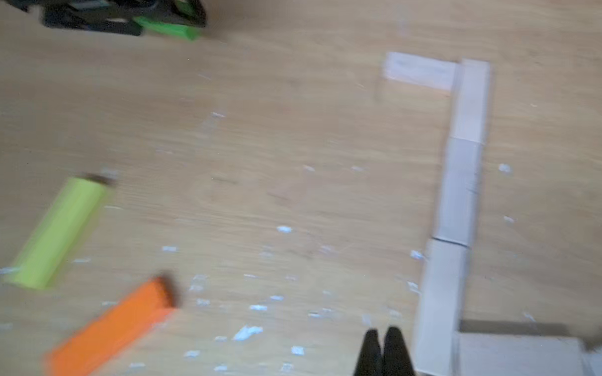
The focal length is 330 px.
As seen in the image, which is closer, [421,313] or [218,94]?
[421,313]

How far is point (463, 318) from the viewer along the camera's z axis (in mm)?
251

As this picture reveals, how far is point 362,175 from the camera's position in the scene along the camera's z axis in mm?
310

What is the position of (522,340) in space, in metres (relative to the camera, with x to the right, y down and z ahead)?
(0.161, 0.105, 0.223)

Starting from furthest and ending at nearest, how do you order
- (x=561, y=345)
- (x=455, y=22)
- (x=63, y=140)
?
(x=63, y=140) > (x=455, y=22) > (x=561, y=345)

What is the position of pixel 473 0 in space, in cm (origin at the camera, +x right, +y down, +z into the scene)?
(20.4, -20.9, 34.8)

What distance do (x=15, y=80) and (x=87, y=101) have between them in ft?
0.33

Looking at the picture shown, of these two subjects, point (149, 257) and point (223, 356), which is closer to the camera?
point (223, 356)

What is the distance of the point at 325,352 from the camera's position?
0.27 metres

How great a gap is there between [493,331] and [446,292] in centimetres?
4.7

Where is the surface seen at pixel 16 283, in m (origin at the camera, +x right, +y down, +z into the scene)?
(-0.236, 0.073, 0.357)

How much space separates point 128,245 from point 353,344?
215 mm

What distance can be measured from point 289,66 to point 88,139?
215 millimetres

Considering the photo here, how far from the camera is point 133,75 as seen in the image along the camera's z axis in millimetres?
414

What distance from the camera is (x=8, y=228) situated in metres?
0.38

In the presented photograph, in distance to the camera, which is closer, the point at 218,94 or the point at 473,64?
the point at 473,64

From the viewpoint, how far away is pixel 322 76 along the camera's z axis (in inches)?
14.10

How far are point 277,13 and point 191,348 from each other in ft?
1.10

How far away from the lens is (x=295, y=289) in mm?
292

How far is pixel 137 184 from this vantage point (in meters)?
0.36

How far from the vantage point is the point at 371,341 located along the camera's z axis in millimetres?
88

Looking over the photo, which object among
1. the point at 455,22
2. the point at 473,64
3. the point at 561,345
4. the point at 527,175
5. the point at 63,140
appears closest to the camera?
the point at 561,345

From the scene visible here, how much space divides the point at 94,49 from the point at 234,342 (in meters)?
0.36
